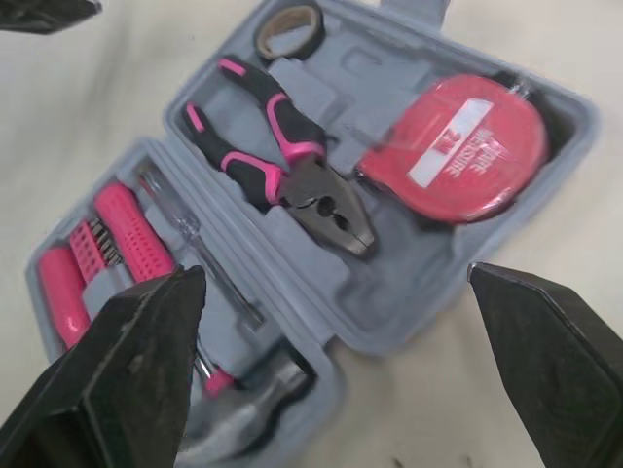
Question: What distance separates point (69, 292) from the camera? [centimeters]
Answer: About 20.8 cm from the camera.

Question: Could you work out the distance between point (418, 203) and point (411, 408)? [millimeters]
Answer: 73 mm

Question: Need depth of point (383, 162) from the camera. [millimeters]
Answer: Approximately 153 mm.

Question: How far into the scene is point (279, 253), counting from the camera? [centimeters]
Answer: 16.3 cm, roughly.

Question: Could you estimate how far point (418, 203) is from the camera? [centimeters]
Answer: I'd estimate 14.0 cm.

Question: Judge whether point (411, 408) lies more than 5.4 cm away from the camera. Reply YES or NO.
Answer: YES

